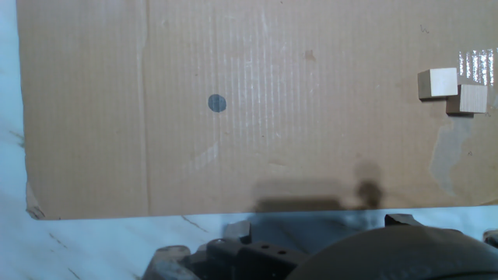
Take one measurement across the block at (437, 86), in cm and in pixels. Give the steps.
True size: about 3.1 cm
Edges: (437, 68), (438, 97)
Apparent size = sqrt((438 - 437)^2 + (97 - 68)^2) = 29 px
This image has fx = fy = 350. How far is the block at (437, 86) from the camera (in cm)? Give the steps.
Distance from the camera = focal length * true size / apparent size = 350 * 3.1 / 29 = 37.4 cm
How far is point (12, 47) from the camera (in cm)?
41.5
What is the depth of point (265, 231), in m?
0.422
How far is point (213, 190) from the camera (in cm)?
42.2
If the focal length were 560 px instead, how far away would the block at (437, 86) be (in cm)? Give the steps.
Distance from the camera = focal length * true size / apparent size = 560 * 3.1 / 29 = 59.9 cm
